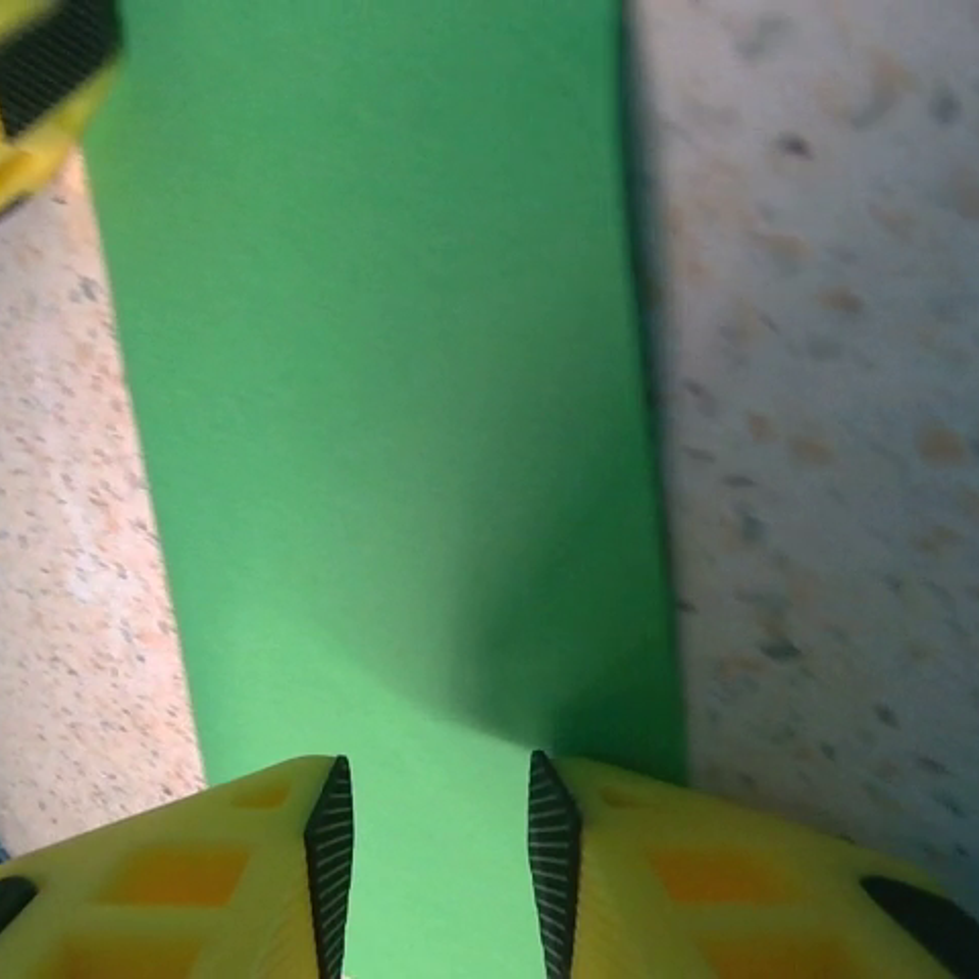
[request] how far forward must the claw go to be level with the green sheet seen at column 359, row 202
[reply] Estimated 1.2 inches.
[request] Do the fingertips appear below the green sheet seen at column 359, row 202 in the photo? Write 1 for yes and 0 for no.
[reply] 1.
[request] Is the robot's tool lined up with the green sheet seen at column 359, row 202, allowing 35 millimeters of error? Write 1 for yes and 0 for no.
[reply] 0
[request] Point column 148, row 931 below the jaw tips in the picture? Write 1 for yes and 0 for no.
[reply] 1.
